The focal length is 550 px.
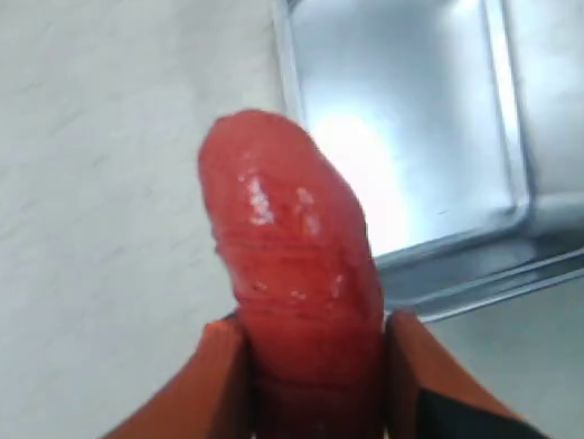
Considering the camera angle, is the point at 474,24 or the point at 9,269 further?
the point at 474,24

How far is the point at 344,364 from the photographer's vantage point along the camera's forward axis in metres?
0.091

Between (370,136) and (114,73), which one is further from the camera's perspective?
(370,136)

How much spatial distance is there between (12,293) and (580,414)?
0.260 metres

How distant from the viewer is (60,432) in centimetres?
21.7

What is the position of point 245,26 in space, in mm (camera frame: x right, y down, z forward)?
(-19, -80, 229)

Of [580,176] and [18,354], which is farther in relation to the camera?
[580,176]

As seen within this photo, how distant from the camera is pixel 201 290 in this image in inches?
8.99

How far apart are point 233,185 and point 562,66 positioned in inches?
9.02

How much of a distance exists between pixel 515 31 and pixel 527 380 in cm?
16.4

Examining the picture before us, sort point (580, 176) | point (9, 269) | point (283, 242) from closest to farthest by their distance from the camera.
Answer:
1. point (283, 242)
2. point (9, 269)
3. point (580, 176)

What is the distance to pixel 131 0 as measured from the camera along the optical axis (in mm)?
219

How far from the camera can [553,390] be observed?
264mm

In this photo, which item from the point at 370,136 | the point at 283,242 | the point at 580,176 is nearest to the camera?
the point at 283,242

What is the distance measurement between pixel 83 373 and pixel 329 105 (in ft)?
0.480

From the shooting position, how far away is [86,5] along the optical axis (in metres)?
0.216

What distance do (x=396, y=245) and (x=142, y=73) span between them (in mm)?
129

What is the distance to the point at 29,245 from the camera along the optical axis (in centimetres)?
21.4

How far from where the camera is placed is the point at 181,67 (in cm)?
22.4

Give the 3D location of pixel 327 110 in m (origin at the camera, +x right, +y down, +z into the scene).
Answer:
(0.015, -0.047, 0.236)

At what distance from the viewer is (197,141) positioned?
0.227 meters

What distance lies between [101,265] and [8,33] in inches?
3.68

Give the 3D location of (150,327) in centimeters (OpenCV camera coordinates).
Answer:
(-5.6, 4.3, 22.4)
